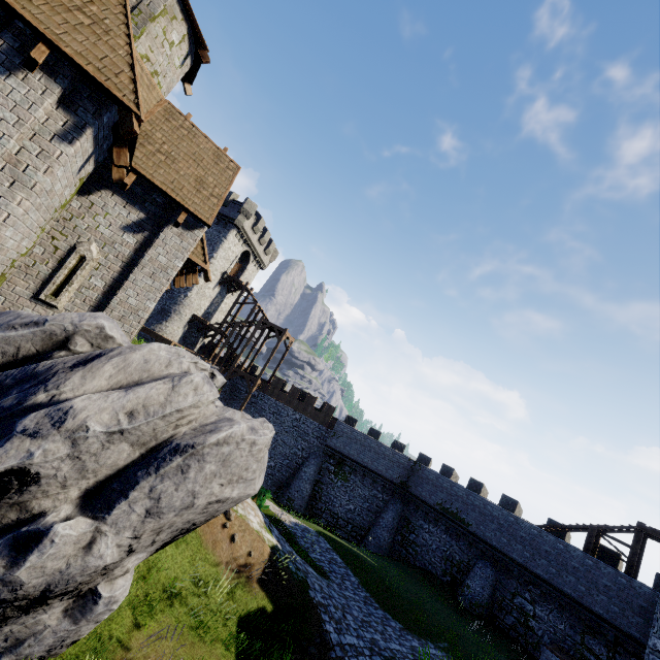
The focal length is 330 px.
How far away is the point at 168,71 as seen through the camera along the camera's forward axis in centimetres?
1141

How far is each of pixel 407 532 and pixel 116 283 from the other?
96.2 feet

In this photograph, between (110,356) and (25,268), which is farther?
(25,268)

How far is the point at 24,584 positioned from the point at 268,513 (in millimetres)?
16369

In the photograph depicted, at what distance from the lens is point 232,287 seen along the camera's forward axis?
131 ft

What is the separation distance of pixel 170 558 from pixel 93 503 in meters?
5.20

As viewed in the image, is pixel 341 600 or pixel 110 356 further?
pixel 341 600

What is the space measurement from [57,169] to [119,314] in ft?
13.4

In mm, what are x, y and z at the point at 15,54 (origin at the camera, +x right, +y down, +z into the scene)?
(-5364, -4712, 5637)

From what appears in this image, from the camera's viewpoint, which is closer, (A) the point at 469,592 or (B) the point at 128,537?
(B) the point at 128,537

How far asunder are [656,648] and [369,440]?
20172 mm

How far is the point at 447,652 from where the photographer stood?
1452 centimetres

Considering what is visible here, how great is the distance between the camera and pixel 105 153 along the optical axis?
868 cm

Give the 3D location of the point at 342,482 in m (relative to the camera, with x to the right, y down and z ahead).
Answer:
(1.21, 14.27, 30.97)

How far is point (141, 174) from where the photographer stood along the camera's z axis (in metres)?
9.06

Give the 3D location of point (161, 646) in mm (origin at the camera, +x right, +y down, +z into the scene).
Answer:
(-3770, 7068, 7379)

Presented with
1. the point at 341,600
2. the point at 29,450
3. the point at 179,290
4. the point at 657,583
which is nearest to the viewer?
the point at 29,450

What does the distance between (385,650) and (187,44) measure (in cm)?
2248

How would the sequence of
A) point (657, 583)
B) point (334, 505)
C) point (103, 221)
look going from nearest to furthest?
point (103, 221) → point (657, 583) → point (334, 505)

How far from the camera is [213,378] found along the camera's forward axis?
826 cm

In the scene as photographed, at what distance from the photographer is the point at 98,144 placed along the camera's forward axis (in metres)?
7.63

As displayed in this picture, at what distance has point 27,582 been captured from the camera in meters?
4.53

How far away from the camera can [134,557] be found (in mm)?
6035
